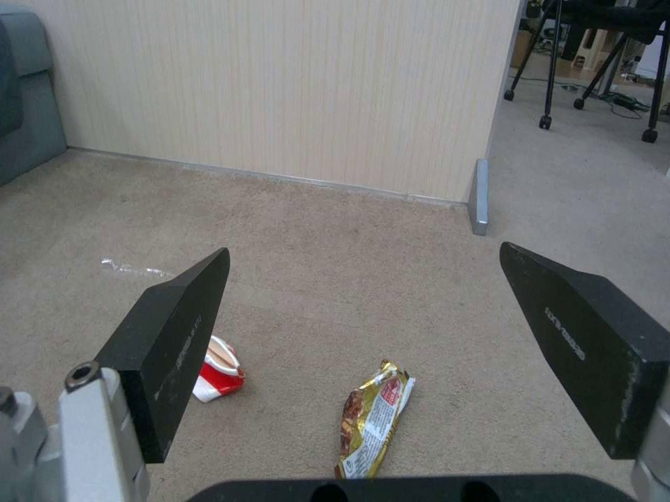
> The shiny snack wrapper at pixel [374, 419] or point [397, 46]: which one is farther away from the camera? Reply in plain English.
Looks like point [397, 46].
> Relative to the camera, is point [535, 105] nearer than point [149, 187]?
no
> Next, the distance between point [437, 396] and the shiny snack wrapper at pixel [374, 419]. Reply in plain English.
12.0cm or so.
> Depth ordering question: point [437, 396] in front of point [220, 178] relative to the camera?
yes
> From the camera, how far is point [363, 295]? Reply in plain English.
Point [363, 295] sits about 68.7cm away.
